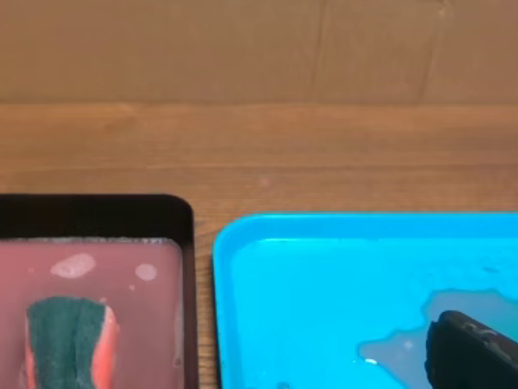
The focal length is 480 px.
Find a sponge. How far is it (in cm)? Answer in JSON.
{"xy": [70, 322], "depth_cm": 26.7}
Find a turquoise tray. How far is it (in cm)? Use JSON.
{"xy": [337, 284], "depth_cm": 33.6}
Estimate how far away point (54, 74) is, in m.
0.60
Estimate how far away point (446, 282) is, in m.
0.34
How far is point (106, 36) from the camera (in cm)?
58.1
